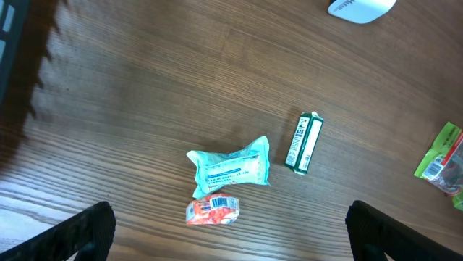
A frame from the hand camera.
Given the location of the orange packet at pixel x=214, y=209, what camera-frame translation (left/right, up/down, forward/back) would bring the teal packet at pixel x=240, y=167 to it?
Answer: 3.7cm to the left / 5.9cm down / 0.6cm back
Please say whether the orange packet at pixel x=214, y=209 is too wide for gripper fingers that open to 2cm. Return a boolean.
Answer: true
